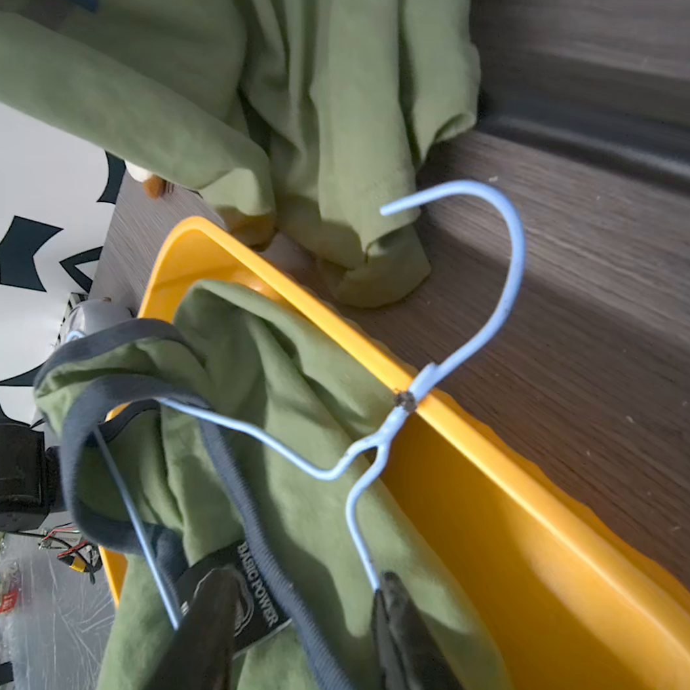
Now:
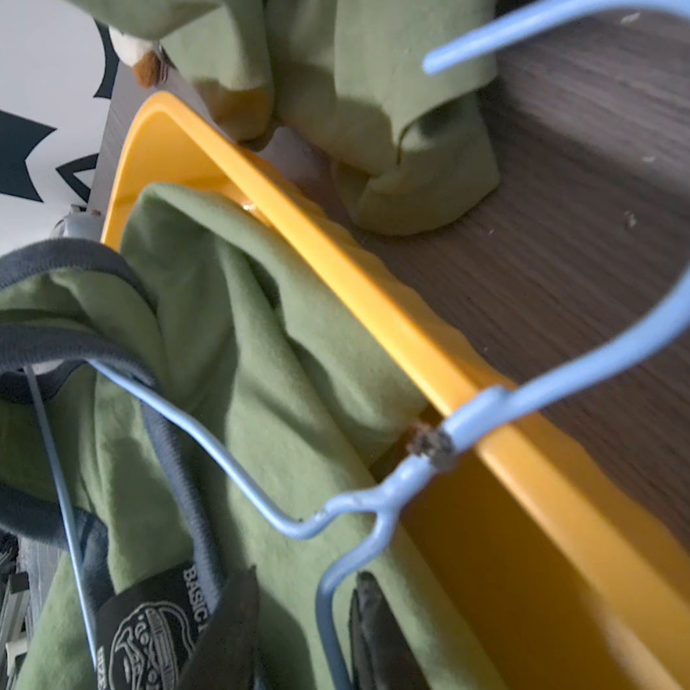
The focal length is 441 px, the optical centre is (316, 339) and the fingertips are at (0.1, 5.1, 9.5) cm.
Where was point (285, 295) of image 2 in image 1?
[301, 347]
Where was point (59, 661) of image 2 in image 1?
[141, 633]
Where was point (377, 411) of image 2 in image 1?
[366, 413]
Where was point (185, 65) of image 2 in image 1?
[209, 197]
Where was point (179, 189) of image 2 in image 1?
[220, 282]
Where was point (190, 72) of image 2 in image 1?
[213, 201]
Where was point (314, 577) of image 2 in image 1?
[340, 504]
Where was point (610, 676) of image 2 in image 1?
[522, 572]
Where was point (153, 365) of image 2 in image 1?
[210, 402]
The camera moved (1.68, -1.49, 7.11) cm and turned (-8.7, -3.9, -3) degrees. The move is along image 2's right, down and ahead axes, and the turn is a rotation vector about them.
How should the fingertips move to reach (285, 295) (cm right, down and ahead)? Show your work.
In image 1: (301, 347)
Lens distortion: small
Corrected for the turn = (301, 347) rotated by (8.7, 3.9, 3) degrees = (332, 280)
Parallax in x = 332 − 285 = 47 px
Pixels from centre = 332 − 316 = 16 px
Depth = (focal length × move right − pixels from centre × move ahead) / parallax = (441 × 1.68 − 16 × 7.11) / 47 = (740.88 − 113.76) / 47 = 627.12 / 47 = 13.3 cm
Right of the camera = (x − centre x) × depth / focal length = (285 − 316) × 13.3 / 441 = -0.9 cm
Down from the camera = (y − centre y) × depth / focal length = (295 − 339) × 13.3 / 441 = -1.3 cm
From the fingertips = (right, down, depth) − fingertips = (-0.9, -1.3, 13.3) − (0.1, 5.1, 9.5) = (-1.0, -6.4, 3.8) cm
Between the fingers? no
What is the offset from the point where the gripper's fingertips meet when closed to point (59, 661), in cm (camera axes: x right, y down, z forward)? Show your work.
In image 1: (141, 633)
Lens distortion: small
Corrected for the turn = (141, 633) rotated by (8.7, 3.9, 3) degrees = (175, 532)
Parallax in y = 532 − 661 = -129 px
Pixels from centre = 532 − 339 = 193 px
Depth = (focal length × move down − pixels from centre × move ahead) / parallax = (441 × (-1.49) − 193 × 7.11) / (-129) = (-657.09 − 1372.23) / (-129) = -2029.32 / (-129) = 15.7 cm
Right of the camera ≈ -9.2 cm
Down from the camera ≈ 10.7 cm
From the fingertips = (right, down, depth) − fingertips = (-9.2, 10.7, 15.7) − (0.1, 5.1, 9.5) = (-9.3, 5.6, 6.2) cm
Between the fingers? no
